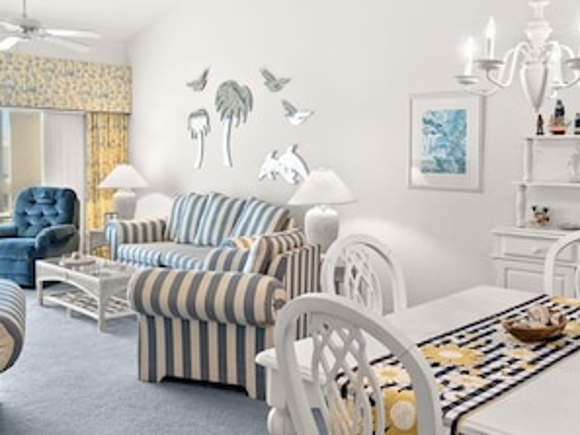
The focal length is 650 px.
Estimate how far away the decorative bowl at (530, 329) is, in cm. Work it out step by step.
Opposite edges: (504, 329), (566, 324)
Actual size ≈ 18.9 cm
Apparent size = √((566 − 504)² + (329 − 324)²) = 62 px
Depth = focal length × actual size / apparent size = 650 × 18.9 / 62 = 198.1 cm
